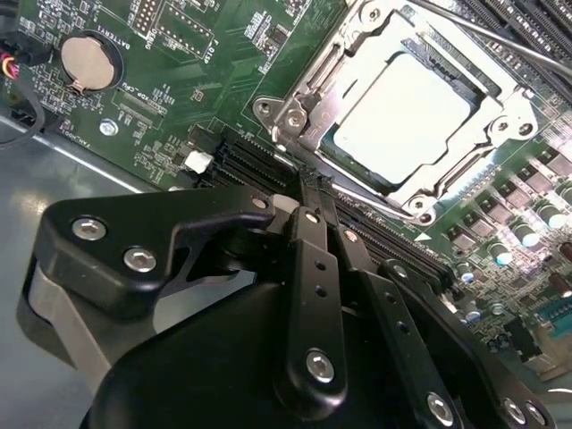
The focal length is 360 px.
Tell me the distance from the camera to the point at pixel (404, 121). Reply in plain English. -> Depth: 13.9 centimeters.
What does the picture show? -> A black robotic gripper reaches over a green computer motherboard with a CPU socket, memory slots and a coin battery.
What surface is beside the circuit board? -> A smooth grey, metal-looking surface lies beside the board.
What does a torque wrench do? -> It tightens a fastener to a chosen torque.
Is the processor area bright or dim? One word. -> Bright
